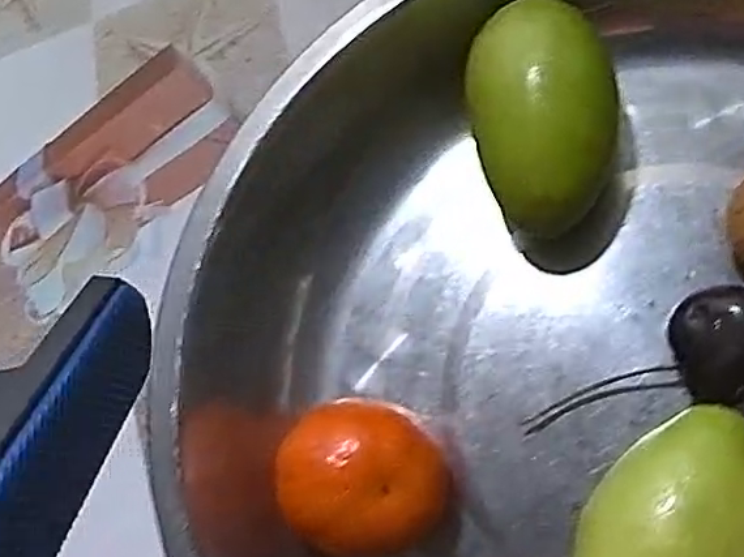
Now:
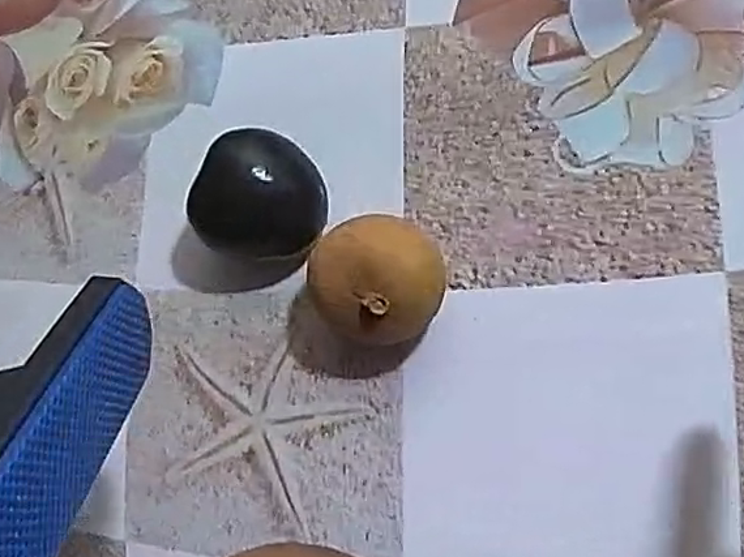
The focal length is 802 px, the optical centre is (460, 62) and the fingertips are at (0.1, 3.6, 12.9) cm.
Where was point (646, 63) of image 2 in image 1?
[75, 238]
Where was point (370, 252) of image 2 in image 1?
out of view
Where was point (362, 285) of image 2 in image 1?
out of view
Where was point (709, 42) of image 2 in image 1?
[113, 215]
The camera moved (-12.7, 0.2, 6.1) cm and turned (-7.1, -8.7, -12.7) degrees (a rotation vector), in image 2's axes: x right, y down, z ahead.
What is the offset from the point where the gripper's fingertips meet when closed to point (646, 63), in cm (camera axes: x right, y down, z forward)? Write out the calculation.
Same point in image 1: (75, 238)
Lens distortion: too large to triangulate
Depth by eye: about 17.3 cm
Right of the camera = (x - centre x) * depth / focal length = (646 - 460) * 17.3 / 802 = 4.0 cm
Down from the camera = (y - centre y) * depth / focal length = (63 - 62) * 17.3 / 802 = 0.0 cm
Offset = (right, down, depth) - fingertips = (4.0, 0.0, 17.3) - (0.1, 3.6, 12.9) = (3.9, -3.6, 4.4) cm
Is that point where the fingertips would close? no
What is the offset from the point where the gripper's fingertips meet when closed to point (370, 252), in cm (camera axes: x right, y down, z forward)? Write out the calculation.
Same point in image 1: out of view, so can't triangulate
Depth by eye: about 14.4 cm
Right of the camera = (x - centre x) * depth / focal length = (370 - 460) * 14.4 / 802 = -1.6 cm
Down from the camera = (y - centre y) * depth / focal length = (252 - 62) * 14.4 / 802 = 3.4 cm
Offset = (right, down, depth) - fingertips = (-1.6, 3.4, 14.4) - (0.1, 3.6, 12.9) = (-1.7, -0.2, 1.5) cm
Is that point where the fingertips would close? maybe
